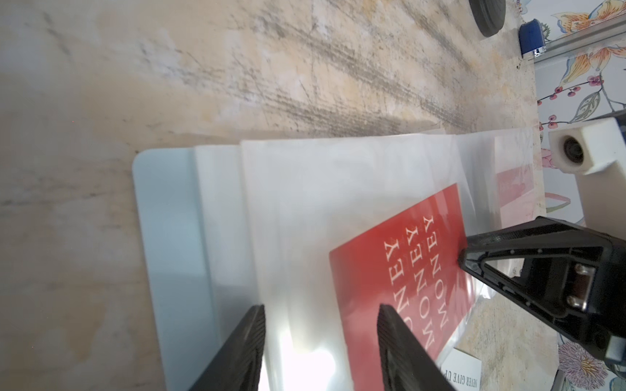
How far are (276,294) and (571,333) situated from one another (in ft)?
0.610

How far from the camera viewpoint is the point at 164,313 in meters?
0.085

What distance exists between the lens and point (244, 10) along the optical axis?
0.105 metres

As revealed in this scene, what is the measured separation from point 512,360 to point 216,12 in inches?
18.35

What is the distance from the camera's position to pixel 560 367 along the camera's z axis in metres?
0.582

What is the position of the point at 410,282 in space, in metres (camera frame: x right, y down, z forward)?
(0.058, 0.048, 0.145)

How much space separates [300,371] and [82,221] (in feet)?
0.301

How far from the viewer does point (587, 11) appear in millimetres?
474

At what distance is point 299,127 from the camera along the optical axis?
0.121m

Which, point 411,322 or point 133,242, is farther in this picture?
point 411,322

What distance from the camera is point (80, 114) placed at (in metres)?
0.073

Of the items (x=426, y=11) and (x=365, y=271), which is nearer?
(x=365, y=271)

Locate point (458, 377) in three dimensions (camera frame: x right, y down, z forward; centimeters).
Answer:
(12.9, 15.0, 21.8)

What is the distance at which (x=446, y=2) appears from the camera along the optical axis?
0.244 meters

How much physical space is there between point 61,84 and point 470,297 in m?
0.253

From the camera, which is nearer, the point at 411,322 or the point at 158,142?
the point at 158,142

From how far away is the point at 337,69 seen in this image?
139 mm

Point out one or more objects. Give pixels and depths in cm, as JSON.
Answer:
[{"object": "pale blue thin photo album", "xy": [166, 233], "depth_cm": 8.5}]
